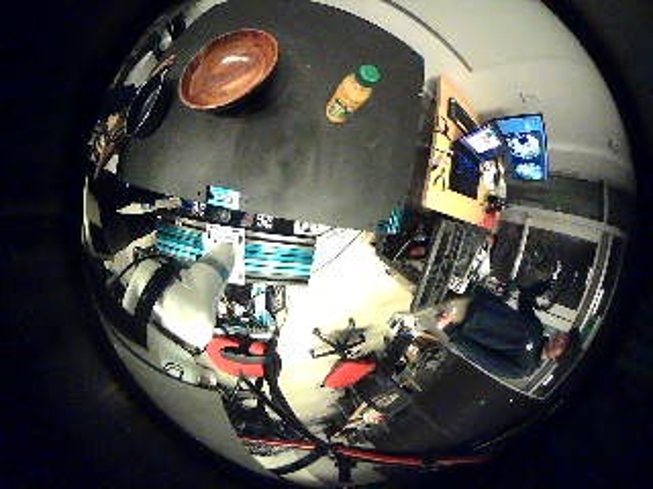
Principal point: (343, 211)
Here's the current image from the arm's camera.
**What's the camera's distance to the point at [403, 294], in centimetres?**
167.8 centimetres.

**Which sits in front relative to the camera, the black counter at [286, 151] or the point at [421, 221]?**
The black counter at [286, 151].

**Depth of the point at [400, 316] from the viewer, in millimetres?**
1676 millimetres.

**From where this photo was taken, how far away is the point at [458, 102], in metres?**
0.675 metres.

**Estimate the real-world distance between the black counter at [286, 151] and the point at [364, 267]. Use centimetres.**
130.5 centimetres.

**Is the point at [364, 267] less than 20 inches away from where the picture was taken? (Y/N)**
N.

